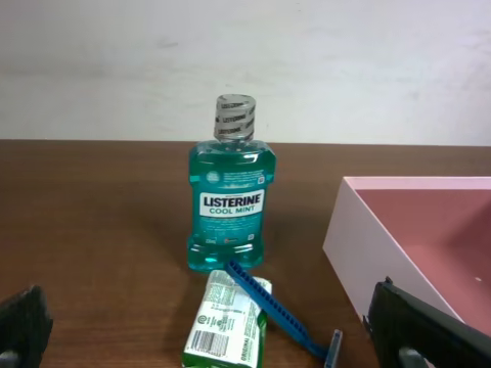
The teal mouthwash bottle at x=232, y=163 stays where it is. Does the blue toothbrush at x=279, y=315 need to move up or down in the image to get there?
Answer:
Up.
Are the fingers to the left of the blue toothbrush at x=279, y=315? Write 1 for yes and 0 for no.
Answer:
1
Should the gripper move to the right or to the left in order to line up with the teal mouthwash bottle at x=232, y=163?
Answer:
Right.
